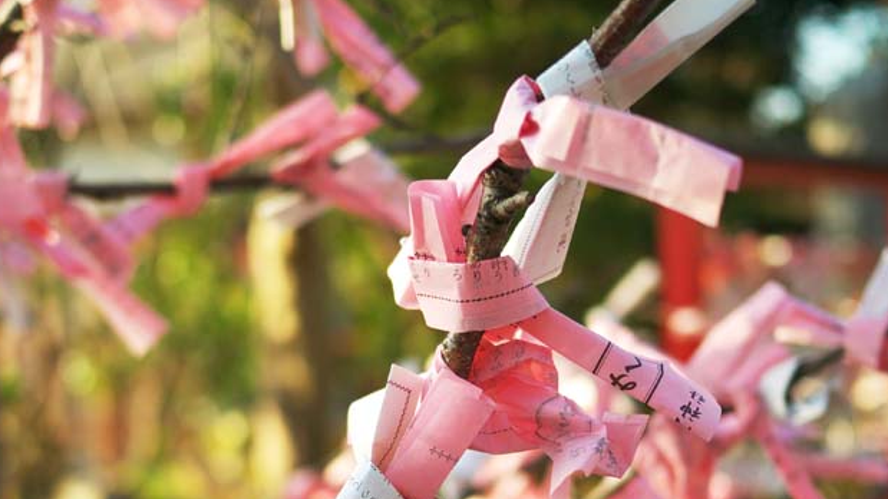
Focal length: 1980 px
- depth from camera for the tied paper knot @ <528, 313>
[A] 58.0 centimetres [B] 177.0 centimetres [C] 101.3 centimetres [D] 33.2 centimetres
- [A] 58.0 centimetres
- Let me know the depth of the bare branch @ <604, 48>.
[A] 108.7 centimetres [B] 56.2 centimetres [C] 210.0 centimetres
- [B] 56.2 centimetres
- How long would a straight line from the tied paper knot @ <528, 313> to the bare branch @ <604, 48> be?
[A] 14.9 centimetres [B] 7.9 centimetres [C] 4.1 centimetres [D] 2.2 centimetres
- [B] 7.9 centimetres
